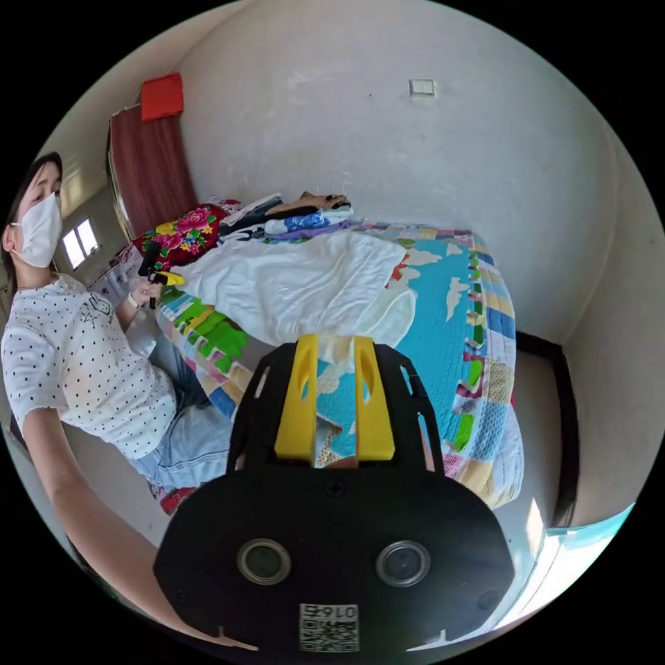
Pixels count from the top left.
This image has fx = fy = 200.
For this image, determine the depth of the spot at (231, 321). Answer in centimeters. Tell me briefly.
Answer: The z-distance from the camera to the spot at (231, 321) is 54.4 centimeters.
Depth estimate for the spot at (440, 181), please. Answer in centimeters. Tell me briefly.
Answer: The spot at (440, 181) has a depth from the camera of 87.3 centimeters.
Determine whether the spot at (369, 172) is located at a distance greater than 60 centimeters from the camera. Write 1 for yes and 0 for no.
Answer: 1
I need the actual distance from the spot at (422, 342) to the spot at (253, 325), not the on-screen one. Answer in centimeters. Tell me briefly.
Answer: The Euclidean distance from the spot at (422, 342) to the spot at (253, 325) measures 42.2 centimeters.
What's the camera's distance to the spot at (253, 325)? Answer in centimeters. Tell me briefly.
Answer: In camera coordinates, the spot at (253, 325) has a depth of 49.7 centimeters.
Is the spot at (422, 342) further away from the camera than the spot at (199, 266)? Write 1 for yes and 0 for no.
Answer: 0
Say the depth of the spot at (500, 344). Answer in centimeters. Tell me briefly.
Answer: The spot at (500, 344) has a depth from the camera of 38.0 centimeters.
